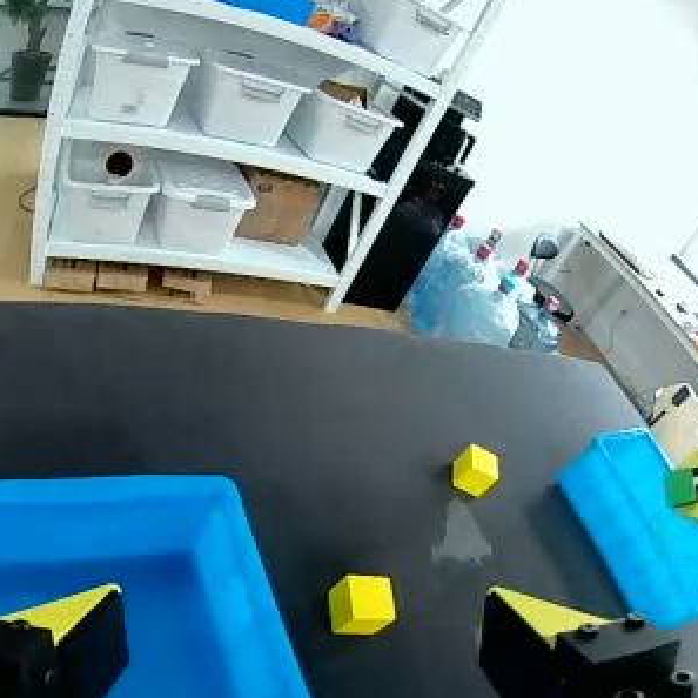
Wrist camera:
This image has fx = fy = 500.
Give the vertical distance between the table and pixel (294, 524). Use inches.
Its height is 0.0 inches.
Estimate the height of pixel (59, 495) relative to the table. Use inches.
It's 2.5 inches up.
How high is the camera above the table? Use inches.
The camera is at 10.9 inches.
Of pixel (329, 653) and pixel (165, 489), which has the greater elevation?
Pixel (165, 489) is higher.
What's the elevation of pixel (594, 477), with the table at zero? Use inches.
Its height is 1.8 inches.
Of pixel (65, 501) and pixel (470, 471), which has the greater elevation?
It's pixel (65, 501).
